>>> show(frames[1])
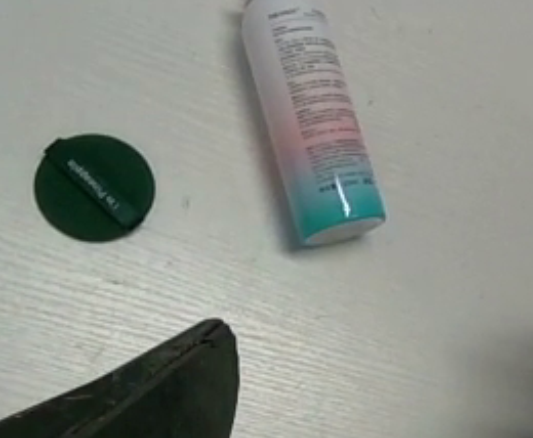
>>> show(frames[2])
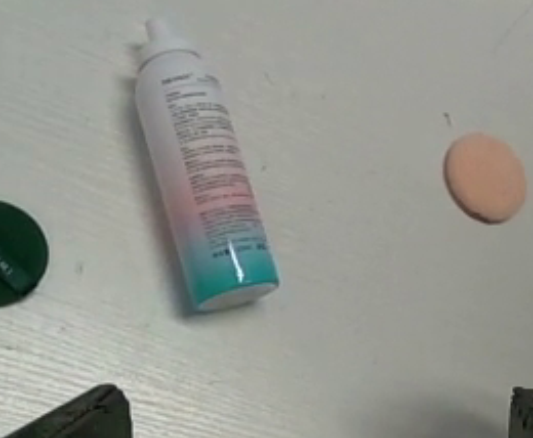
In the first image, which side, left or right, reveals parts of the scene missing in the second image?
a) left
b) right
a
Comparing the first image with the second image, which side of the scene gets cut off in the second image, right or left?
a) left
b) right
a
